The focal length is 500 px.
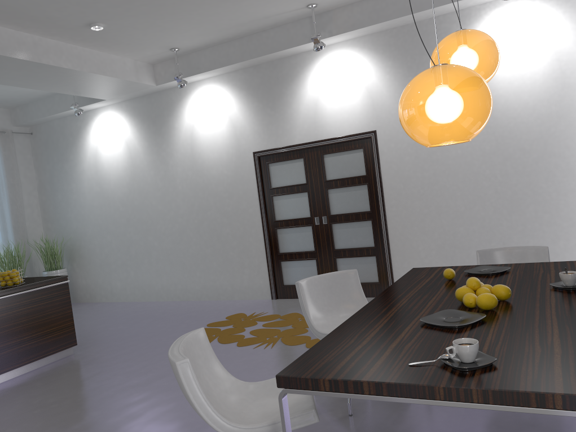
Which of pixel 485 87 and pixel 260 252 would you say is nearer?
pixel 485 87

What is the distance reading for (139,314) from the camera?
7049mm

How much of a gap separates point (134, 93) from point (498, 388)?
7.09 m

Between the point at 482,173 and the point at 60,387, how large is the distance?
4738 millimetres

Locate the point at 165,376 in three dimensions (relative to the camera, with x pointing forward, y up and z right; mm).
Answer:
(4284, -1375, -1053)

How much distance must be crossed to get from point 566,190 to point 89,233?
7.11 metres

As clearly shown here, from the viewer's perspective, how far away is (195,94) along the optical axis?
7.24 metres

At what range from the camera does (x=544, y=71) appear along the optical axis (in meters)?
5.19

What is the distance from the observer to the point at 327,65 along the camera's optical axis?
6.27 meters

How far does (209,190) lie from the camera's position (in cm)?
728

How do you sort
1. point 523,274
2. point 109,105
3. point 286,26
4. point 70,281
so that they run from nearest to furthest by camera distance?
1. point 523,274
2. point 286,26
3. point 109,105
4. point 70,281

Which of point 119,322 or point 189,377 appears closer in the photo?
point 189,377

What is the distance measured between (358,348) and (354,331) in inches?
8.9

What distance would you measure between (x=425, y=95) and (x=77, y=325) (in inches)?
252

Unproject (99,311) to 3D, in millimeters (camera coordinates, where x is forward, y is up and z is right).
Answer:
(7749, -1473, -2928)

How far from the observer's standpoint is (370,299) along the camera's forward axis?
6226 millimetres

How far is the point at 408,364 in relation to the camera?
169 centimetres

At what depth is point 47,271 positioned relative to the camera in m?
8.38

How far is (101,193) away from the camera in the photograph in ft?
27.2

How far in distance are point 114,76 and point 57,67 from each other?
2.69 ft

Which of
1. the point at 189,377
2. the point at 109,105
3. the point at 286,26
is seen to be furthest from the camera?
the point at 109,105

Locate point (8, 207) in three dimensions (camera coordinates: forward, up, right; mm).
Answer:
(8451, 138, -4719)

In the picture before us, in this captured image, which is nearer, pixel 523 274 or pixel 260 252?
pixel 523 274
